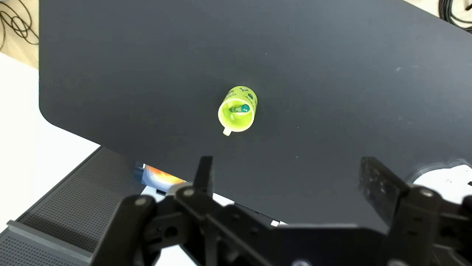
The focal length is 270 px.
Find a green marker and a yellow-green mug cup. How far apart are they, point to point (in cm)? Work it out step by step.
Green marker: at (240, 108), depth ~ 63.0 cm
Yellow-green mug cup: at (236, 122), depth ~ 68.1 cm
Gap in the image plane ~ 3.1 cm
Depth gap = 68.1 - 63.0 = 5.1 cm
Total distance = sqrt(gap in the image plane**2 + depth gap**2) = sqrt(3.1**2 + 5.1**2) = 6.0 cm
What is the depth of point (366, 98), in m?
0.672
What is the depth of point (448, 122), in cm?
67.4
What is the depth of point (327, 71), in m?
0.655
